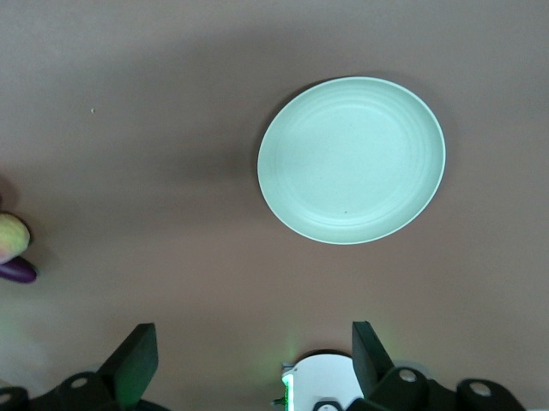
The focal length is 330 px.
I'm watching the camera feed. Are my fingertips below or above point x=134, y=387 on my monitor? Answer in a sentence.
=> In the image, the fingertips are above point x=134, y=387.
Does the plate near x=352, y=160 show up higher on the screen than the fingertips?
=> Yes.
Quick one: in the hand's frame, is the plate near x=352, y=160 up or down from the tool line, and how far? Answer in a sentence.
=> The up/down move of the end effector in its own frame that lines it up with the plate near x=352, y=160 is 8.8cm up.
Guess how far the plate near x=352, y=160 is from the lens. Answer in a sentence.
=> The plate near x=352, y=160 lies at roughly 42.0cm from the camera.
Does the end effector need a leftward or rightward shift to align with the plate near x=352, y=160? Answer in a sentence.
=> To bring the tool in line with the plate near x=352, y=160, nudge it right.
